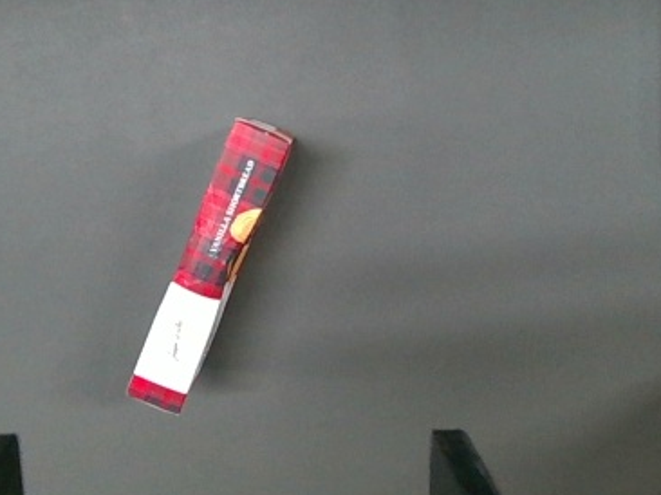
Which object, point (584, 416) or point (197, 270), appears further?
point (584, 416)

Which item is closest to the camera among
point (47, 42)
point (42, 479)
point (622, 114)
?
point (47, 42)

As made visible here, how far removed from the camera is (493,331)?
0.576 meters

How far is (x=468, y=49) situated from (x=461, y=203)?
11.7 cm

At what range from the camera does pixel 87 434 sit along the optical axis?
57.5 cm

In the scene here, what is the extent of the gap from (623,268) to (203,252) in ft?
1.090

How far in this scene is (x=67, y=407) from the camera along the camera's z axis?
571mm

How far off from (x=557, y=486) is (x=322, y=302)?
0.839 feet

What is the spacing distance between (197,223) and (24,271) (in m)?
0.175

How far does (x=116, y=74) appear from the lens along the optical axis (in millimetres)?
524

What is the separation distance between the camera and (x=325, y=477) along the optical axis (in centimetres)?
59.3

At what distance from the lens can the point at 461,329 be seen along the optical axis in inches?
22.63

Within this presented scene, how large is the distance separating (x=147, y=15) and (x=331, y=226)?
0.710 feet

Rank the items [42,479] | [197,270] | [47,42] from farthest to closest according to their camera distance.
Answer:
[42,479] → [47,42] → [197,270]

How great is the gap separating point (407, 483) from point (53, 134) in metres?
0.409

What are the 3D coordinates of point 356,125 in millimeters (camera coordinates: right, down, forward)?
(19, -94, 540)

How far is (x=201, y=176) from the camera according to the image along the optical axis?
21.31 inches

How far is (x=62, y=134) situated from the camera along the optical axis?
53.0cm

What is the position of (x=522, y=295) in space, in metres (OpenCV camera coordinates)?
(0.151, 0.037, 0.572)

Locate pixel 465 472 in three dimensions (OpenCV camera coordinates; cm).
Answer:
(2.3, 3.9, 12.5)

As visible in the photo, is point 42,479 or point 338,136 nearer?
point 338,136

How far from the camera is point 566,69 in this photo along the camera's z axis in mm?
542

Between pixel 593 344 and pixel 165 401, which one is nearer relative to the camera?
pixel 165 401
